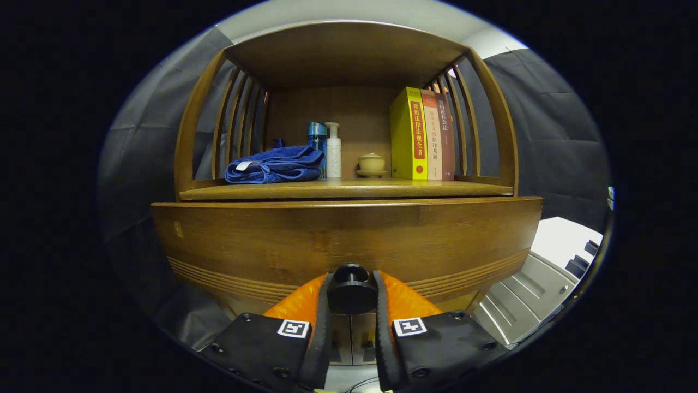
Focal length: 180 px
At what distance from the camera does the saucer at (372, 173) appear, in metres? Round it.
0.48 m

how far away is the folded blue towel at (275, 165) from the saucer at (372, 173)
Report lengths in metres. Round it.
0.27 m

Please tell me the depth of point (450, 240) as seen from the camera. Report lengths in metres. Round it.
0.15 m

is point (362, 296) behind the white pump bottle at (333, 152) depth-wise
(yes/no)
No

checking depth order, the folded blue towel at (275, 165) or the round dark knob at (351, 289) nearer the camera?
The round dark knob

If you measured from the camera, would point (503, 179) or point (347, 210) be closer?
Point (347, 210)

The round dark knob at (351, 289) from the white pump bottle at (333, 152), distance, in metres? Round it.
0.45 m

